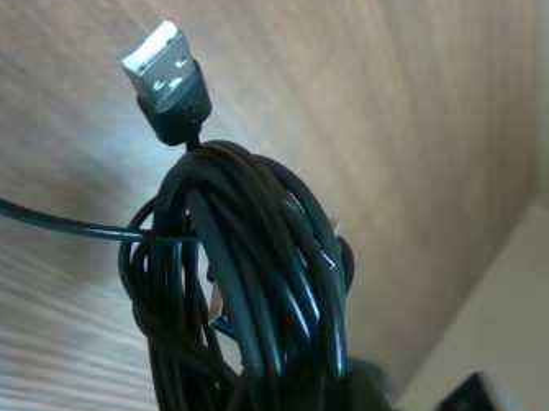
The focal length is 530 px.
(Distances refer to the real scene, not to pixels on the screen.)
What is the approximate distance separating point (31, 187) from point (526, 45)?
0.58 metres

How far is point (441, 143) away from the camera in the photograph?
583 millimetres

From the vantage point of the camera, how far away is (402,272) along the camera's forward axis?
684mm

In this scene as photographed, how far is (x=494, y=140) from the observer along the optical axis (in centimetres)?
69.2

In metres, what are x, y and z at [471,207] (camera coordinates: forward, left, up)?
(0.759, -0.291, -0.003)

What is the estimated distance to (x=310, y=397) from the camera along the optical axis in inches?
3.08

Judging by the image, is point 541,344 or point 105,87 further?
point 541,344

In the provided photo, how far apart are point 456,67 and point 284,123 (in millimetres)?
241

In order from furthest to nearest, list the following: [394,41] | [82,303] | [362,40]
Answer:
1. [394,41]
2. [362,40]
3. [82,303]

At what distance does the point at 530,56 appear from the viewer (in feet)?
2.12

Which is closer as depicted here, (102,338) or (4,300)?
(4,300)

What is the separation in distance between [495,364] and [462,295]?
0.14m

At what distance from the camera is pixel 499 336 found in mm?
972

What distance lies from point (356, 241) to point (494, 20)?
274mm

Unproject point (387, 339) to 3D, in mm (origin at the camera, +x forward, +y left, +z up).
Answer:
(766, -166, -197)

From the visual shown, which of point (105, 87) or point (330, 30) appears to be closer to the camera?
point (105, 87)

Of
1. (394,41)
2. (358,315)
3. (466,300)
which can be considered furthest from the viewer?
(466,300)

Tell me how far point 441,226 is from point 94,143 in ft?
1.76

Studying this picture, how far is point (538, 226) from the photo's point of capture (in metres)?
1.03

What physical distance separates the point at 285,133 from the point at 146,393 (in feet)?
0.74

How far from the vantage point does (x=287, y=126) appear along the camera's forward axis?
386 mm

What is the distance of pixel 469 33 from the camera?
508 millimetres

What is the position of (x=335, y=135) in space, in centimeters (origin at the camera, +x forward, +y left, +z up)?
(43.2, -5.0, 5.8)
